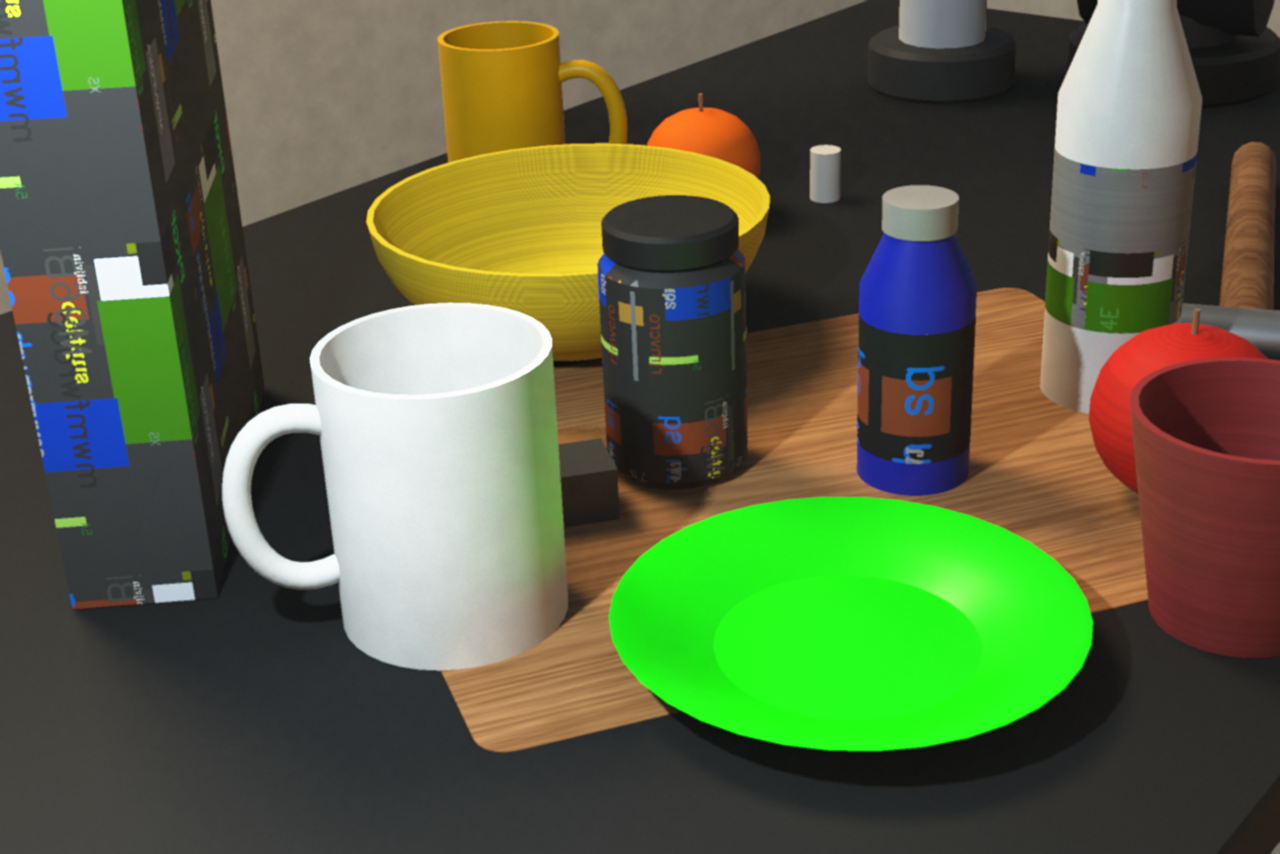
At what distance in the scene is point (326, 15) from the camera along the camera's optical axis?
3484 millimetres

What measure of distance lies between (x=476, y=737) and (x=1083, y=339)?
34.8 cm

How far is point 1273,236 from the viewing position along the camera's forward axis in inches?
38.14

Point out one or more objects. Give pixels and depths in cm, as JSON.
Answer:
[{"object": "cap", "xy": [825, 173], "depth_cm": 109.0}, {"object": "jar", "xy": [673, 340], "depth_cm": 73.8}]

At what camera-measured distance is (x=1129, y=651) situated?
25.60 inches

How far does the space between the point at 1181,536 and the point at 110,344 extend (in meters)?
0.38

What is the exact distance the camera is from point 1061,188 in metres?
0.80

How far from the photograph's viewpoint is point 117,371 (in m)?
0.66

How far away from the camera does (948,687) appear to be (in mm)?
627

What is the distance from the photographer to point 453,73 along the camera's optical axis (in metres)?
1.02

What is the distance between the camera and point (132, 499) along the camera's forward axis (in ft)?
2.25

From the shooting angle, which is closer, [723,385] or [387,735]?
[387,735]

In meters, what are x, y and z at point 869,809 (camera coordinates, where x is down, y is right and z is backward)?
(0.120, 0.072, -0.575)

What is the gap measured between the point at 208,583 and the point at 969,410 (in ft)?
1.03

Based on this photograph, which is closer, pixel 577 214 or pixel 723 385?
pixel 723 385

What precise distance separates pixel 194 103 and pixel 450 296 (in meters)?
0.16

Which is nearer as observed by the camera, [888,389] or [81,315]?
[81,315]

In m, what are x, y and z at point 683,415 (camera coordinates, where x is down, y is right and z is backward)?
(-0.005, 0.018, -0.752)
